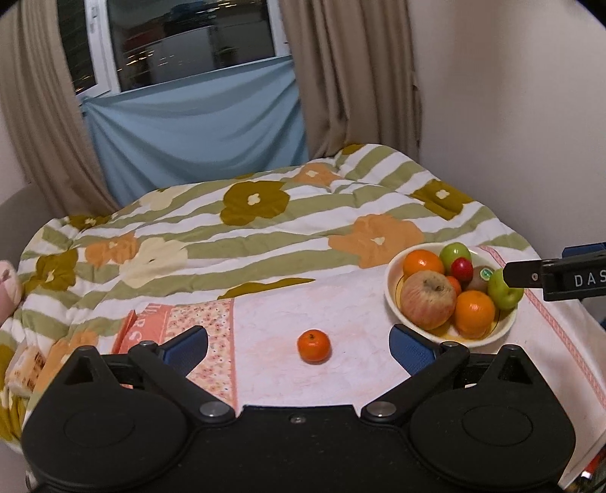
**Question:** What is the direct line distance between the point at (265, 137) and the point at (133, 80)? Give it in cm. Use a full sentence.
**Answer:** Taking depth into account, the point at (265, 137) and the point at (133, 80) are 82.1 centimetres apart.

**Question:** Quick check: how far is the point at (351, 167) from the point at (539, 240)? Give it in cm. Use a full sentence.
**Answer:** The point at (351, 167) and the point at (539, 240) are 86.2 centimetres apart.

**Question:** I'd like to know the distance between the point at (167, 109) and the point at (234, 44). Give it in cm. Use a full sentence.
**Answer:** The point at (167, 109) and the point at (234, 44) are 49.3 centimetres apart.

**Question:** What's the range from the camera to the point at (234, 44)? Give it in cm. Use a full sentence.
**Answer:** The point at (234, 44) appears at a camera distance of 111.4 centimetres.

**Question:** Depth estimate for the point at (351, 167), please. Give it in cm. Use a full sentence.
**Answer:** The estimated depth of the point at (351, 167) from the camera is 119.2 centimetres.

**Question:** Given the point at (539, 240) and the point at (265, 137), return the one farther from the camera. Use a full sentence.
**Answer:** Of the point at (539, 240) and the point at (265, 137), the camera is farther from the point at (265, 137).

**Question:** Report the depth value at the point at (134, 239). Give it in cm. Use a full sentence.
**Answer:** Relative to the camera, the point at (134, 239) sits at a depth of 92.2 centimetres.

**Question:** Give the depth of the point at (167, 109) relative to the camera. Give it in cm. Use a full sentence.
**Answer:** From where the picture was taken, the point at (167, 109) is about 118.8 centimetres away.

